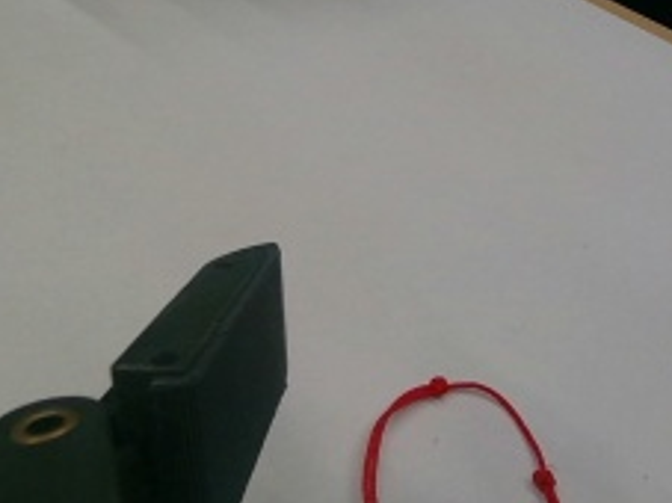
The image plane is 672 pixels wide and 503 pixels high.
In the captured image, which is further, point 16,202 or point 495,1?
point 495,1

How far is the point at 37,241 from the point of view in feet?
0.600

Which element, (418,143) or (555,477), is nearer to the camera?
(555,477)

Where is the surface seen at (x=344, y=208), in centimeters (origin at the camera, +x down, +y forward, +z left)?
(-1.4, 21.6, -0.4)

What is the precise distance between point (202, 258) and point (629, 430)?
0.127 meters

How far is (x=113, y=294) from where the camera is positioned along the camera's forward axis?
0.174m

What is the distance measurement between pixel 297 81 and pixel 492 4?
0.182 m

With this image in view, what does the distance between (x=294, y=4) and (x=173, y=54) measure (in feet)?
0.288

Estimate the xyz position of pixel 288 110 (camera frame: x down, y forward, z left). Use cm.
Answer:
(-5.4, 25.4, 1.7)

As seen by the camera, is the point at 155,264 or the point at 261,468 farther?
the point at 155,264

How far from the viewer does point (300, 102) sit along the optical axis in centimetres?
26.0

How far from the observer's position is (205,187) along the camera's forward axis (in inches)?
8.32

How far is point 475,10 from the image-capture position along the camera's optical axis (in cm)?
37.3

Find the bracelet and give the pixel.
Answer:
(463, 483)

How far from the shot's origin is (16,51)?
0.250 m

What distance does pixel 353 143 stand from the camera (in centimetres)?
24.5

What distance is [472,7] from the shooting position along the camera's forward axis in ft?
1.232

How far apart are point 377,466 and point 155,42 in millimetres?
202
